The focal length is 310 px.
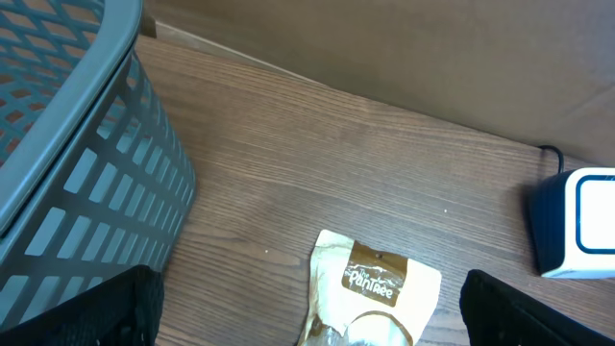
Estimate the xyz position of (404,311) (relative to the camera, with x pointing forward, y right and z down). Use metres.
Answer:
(0.354, 0.109, 0.157)

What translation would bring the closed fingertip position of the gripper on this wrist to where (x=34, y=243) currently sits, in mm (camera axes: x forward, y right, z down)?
(63, -139, 2)

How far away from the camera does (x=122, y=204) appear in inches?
8.89

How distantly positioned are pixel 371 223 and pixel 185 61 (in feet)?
1.248

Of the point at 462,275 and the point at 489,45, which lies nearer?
the point at 489,45

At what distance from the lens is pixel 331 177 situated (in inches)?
16.92

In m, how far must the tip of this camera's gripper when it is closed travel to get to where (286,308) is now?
0.303

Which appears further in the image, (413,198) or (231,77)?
(231,77)

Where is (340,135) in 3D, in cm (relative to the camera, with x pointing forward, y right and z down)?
(45.3, 4.6, -5.5)

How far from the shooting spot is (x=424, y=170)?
0.435 meters

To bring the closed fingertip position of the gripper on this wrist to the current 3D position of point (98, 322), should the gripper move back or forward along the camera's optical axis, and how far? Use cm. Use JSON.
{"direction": "back", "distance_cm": 2.5}

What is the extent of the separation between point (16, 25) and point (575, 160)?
2.225ft

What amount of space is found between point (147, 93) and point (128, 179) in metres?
0.063

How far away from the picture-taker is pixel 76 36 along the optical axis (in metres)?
0.267

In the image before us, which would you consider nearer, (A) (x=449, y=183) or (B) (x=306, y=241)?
(B) (x=306, y=241)

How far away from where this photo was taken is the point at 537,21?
30.2cm

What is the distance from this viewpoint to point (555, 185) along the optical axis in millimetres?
354

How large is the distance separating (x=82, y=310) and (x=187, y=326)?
343 mm

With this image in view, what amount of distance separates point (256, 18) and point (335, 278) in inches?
14.86

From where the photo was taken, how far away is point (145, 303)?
89mm

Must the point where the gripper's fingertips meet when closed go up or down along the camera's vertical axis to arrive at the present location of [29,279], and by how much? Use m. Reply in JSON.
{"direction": "down", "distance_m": 0.020}

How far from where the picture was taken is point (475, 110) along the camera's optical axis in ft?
1.432

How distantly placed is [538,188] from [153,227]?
1.468ft

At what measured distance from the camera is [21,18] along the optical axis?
29.8cm

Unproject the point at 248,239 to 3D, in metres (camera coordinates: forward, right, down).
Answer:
(0.398, -0.077, 0.084)
